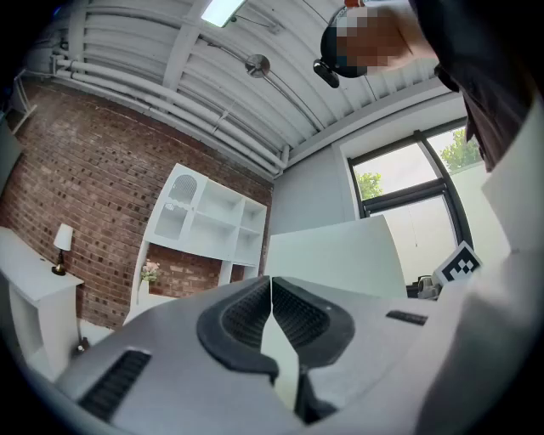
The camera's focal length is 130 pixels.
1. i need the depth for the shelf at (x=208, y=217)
about 100.9cm
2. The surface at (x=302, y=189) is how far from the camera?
about 163.6cm
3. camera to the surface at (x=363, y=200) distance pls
about 121.6cm
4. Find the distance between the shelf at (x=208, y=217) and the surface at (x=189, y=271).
about 56.9cm
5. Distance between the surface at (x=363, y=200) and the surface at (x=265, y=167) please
about 128.5cm
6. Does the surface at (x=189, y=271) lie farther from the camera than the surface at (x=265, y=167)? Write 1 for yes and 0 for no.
0
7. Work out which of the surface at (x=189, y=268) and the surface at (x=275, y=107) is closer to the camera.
the surface at (x=189, y=268)
